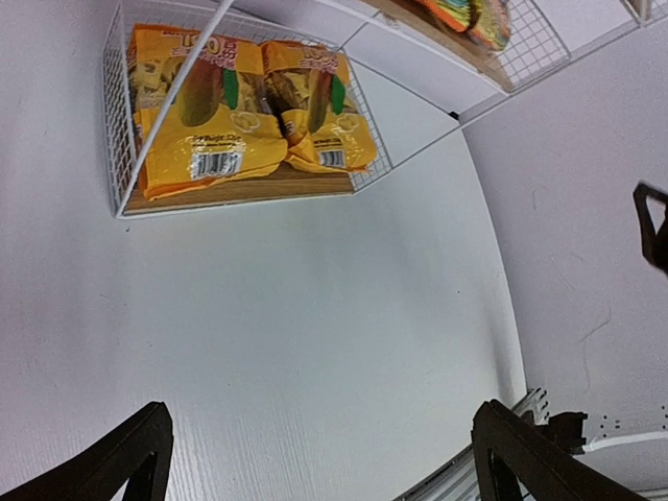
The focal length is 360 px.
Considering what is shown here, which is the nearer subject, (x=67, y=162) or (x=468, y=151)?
(x=67, y=162)

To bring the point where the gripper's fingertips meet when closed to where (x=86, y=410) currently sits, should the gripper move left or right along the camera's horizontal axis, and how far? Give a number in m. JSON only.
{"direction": "left", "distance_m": 0.179}

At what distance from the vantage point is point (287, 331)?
0.347m

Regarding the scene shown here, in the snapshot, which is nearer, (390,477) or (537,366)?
(390,477)

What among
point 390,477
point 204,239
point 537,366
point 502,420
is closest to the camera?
point 502,420

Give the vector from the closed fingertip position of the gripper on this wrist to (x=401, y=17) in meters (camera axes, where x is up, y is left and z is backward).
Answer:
(0.171, -0.041, -0.064)

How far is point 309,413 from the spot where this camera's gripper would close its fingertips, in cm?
26.4

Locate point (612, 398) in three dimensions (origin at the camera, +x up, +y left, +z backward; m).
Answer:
(-0.338, -0.634, -0.550)

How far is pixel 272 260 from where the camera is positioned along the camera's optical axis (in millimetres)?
363

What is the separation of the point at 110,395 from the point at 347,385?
0.244m

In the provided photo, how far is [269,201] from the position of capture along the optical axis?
0.383 metres

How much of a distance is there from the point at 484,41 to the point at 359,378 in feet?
1.170

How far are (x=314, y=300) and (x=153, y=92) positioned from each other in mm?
260

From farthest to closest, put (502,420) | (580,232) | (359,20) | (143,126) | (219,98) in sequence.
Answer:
(580,232) → (359,20) → (219,98) → (143,126) → (502,420)

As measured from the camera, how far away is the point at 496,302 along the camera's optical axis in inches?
26.59

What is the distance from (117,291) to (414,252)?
16.21 inches

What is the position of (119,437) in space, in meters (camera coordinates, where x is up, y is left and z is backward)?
(-0.047, 0.050, -0.068)

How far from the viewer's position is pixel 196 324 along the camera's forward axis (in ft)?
0.954

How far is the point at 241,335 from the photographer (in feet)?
1.030

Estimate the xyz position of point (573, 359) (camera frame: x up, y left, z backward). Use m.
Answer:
(-0.260, -0.564, -0.637)

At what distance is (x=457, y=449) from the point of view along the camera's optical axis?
459mm

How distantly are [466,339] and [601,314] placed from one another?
1.203ft

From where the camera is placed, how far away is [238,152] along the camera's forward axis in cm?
28.2

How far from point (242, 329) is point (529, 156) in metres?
0.774

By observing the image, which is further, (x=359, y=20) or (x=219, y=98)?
(x=359, y=20)

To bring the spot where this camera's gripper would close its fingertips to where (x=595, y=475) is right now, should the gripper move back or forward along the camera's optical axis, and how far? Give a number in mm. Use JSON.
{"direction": "back", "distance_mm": 45}

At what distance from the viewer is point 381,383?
1.324 ft
